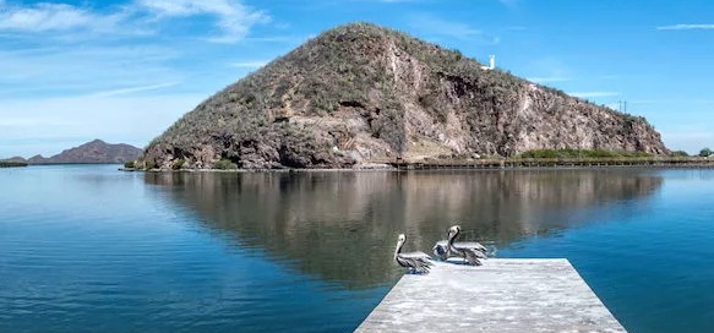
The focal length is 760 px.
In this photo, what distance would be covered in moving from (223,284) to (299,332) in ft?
19.1

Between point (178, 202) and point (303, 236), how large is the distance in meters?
22.8

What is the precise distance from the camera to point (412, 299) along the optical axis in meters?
16.2

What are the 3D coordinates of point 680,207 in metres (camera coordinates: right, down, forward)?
(19.40, 2.46, 45.32)

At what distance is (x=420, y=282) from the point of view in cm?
1842

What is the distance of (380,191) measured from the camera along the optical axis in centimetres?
6116

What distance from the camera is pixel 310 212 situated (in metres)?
42.2

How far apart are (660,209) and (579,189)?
20.2 metres

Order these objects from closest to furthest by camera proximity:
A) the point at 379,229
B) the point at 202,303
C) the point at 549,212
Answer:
the point at 202,303 → the point at 379,229 → the point at 549,212

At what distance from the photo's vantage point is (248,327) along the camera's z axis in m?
16.1

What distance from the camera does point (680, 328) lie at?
15781mm

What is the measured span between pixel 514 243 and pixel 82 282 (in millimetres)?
15362

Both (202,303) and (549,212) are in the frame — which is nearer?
(202,303)

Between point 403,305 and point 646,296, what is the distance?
23.2ft

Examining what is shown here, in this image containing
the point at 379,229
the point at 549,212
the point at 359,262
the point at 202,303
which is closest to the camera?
the point at 202,303

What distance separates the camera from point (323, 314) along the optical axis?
1722 centimetres

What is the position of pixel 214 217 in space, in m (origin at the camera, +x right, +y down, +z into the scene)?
(-7.48, 2.68, 40.10)

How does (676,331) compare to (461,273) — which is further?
(461,273)

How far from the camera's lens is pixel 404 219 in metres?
37.4

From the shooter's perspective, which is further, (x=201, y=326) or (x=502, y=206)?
(x=502, y=206)

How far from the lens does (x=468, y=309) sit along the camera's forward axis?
15.1 metres

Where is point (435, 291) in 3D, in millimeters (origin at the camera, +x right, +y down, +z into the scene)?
(1760, 2819, 17031)

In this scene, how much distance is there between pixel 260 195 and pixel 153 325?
137 ft
